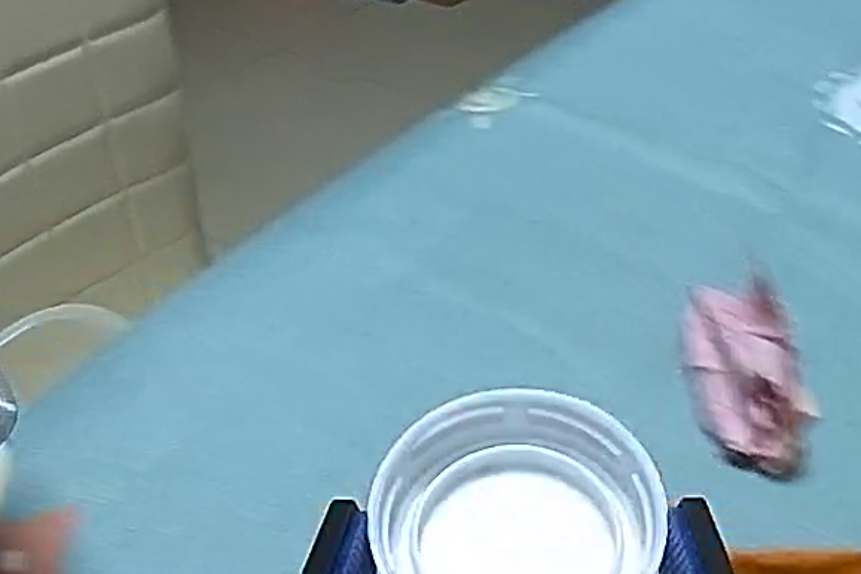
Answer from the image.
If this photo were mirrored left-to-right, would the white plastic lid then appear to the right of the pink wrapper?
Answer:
yes
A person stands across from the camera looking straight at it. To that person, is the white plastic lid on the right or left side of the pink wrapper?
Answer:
right
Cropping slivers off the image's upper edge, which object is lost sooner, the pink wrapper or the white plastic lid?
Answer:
the pink wrapper
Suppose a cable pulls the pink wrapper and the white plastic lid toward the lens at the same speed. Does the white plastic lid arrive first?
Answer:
yes
